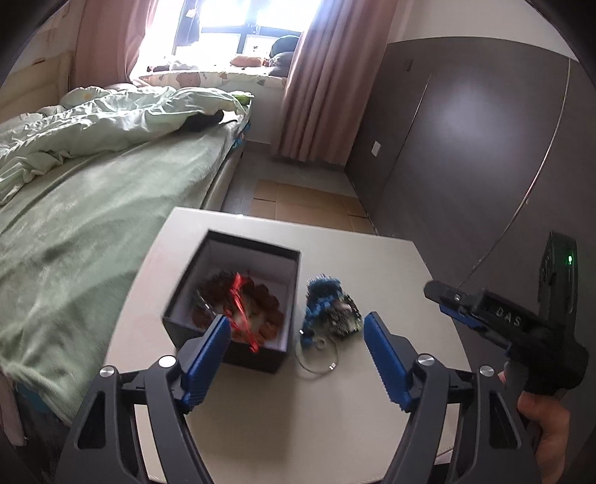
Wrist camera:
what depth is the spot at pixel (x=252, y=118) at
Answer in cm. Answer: 148 cm
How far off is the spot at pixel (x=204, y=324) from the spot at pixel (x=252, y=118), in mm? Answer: 1707 mm
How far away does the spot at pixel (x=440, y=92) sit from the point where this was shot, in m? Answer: 0.67 m
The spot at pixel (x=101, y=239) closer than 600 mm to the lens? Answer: Yes
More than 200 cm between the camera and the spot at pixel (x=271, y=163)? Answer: No
